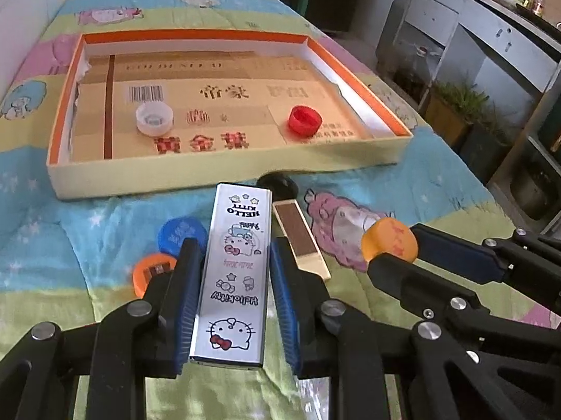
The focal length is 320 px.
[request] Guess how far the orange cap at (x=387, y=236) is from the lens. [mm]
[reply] 142 mm
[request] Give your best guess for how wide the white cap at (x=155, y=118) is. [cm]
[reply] 3.1 cm
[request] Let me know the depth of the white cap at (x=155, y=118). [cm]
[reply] 26.2 cm
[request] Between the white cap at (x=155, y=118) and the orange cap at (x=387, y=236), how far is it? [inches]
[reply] 7.9 in
